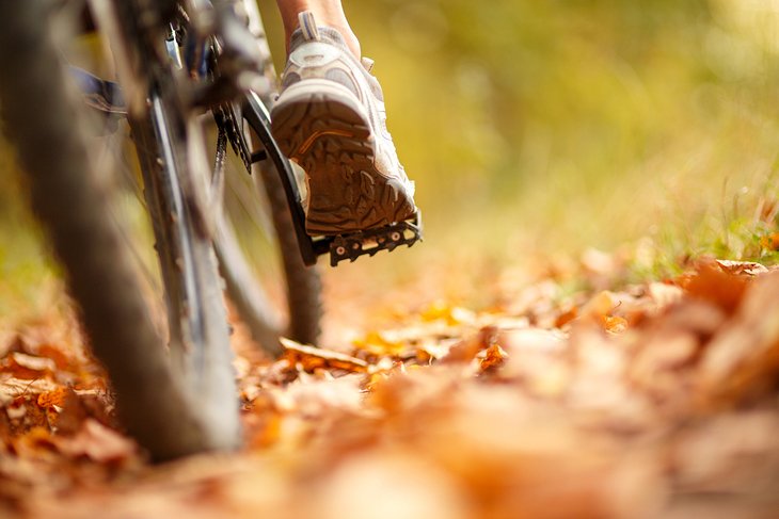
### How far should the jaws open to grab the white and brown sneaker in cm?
Looks like 9.6 centimeters.

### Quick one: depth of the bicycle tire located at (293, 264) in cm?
Roughly 111.7 centimeters from the viewpoint.

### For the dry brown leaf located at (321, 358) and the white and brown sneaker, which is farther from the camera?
The more distant is the dry brown leaf.

